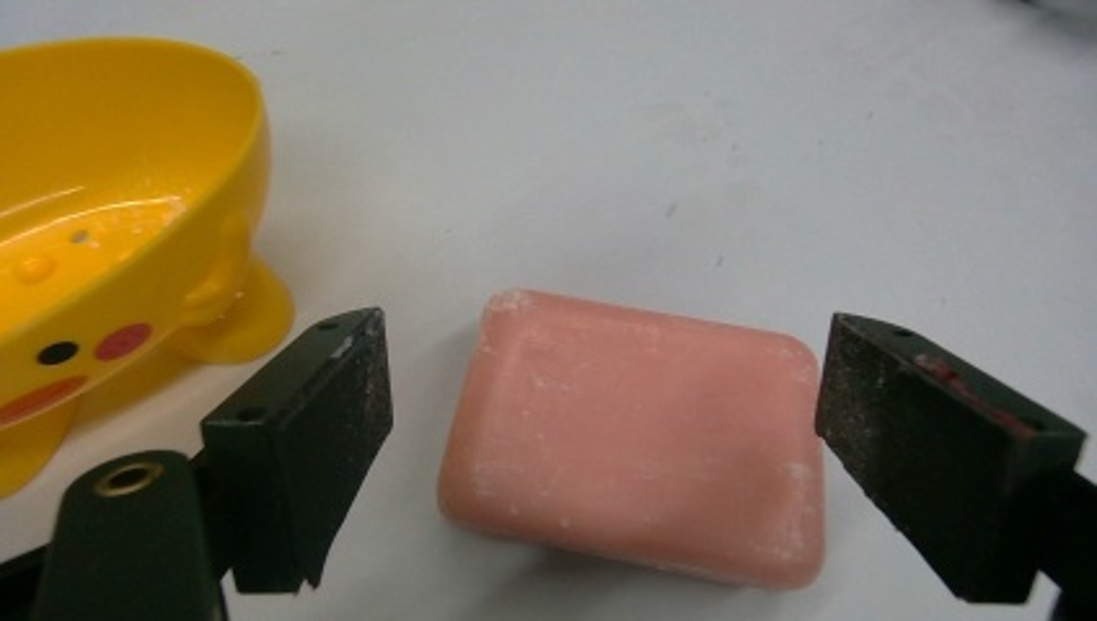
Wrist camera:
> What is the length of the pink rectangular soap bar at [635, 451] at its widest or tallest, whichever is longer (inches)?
I make the pink rectangular soap bar at [635, 451] about 2.9 inches.
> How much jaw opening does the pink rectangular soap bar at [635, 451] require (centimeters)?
Roughly 5.1 centimeters.
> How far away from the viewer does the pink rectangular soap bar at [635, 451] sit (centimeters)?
11.1 centimeters.
